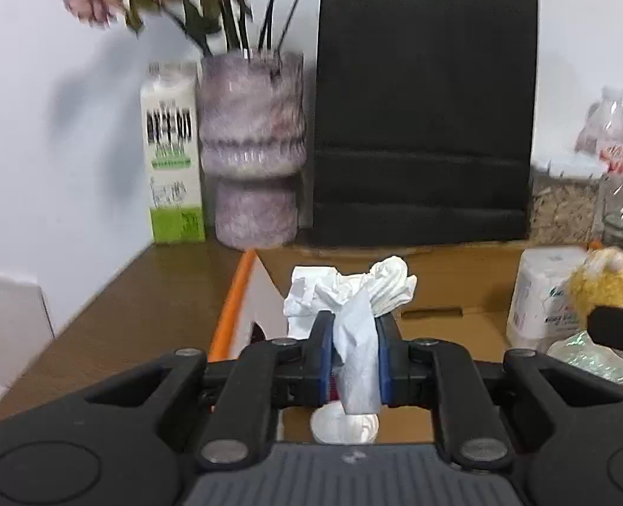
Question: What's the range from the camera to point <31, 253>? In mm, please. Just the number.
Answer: 762

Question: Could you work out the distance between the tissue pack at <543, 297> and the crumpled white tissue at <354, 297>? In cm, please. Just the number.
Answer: 23.2

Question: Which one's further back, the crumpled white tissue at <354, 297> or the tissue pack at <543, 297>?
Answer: tissue pack

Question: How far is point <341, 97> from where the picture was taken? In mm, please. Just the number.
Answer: 477

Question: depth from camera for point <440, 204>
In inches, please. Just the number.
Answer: 19.9

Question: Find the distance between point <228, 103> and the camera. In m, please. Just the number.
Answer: 0.476

